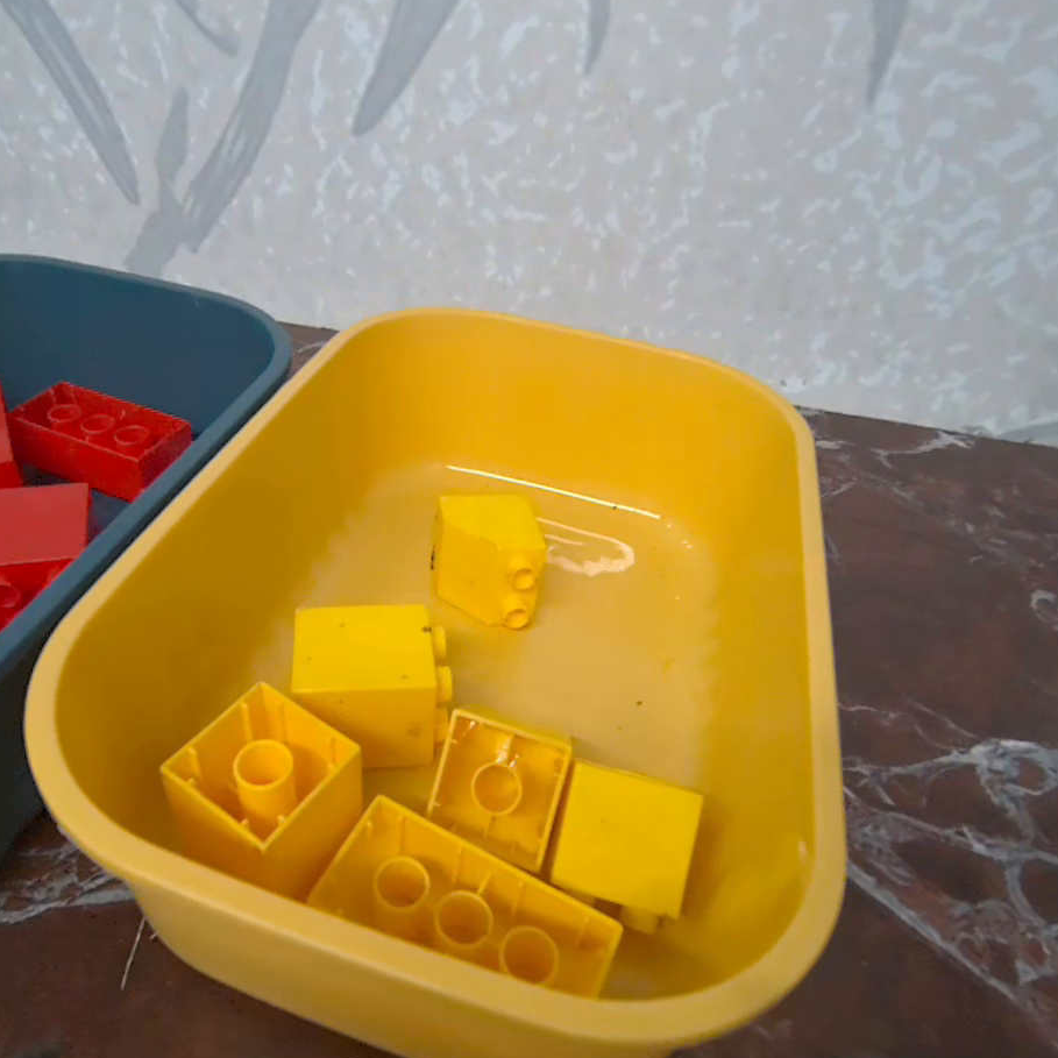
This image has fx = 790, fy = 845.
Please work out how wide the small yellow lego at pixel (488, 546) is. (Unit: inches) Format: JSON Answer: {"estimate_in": 1.5}
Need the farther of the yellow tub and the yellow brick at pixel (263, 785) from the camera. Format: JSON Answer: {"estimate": "yellow tub"}
